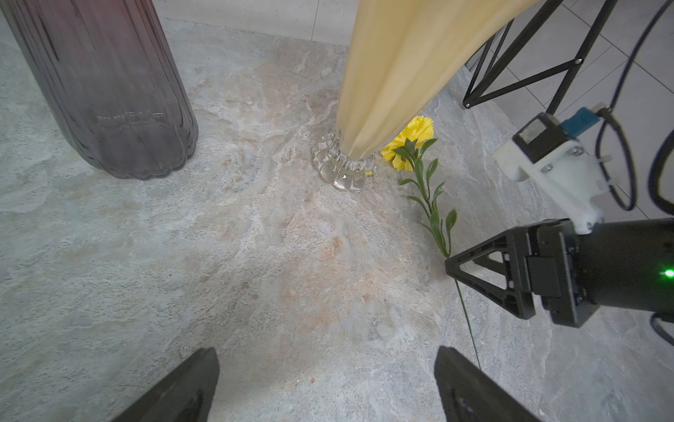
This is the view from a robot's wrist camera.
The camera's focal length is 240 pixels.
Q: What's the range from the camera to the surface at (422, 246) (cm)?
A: The surface at (422, 246) appears at a camera distance of 28.9 centimeters.
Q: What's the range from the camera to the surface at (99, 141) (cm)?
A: The surface at (99, 141) appears at a camera distance of 18.5 centimeters.
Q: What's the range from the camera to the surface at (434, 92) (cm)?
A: The surface at (434, 92) appears at a camera distance of 19.1 centimeters.
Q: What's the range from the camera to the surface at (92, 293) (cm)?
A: The surface at (92, 293) appears at a camera distance of 17.5 centimeters.
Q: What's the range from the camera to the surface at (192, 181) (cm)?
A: The surface at (192, 181) appears at a camera distance of 23.9 centimeters.
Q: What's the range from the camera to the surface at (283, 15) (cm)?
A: The surface at (283, 15) appears at a camera distance of 40.0 centimeters.
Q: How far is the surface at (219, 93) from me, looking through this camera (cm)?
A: The surface at (219, 93) sits 30.4 centimeters from the camera.
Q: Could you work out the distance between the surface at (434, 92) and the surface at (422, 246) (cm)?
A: The straight-line distance between the surface at (434, 92) and the surface at (422, 246) is 16.3 centimeters.
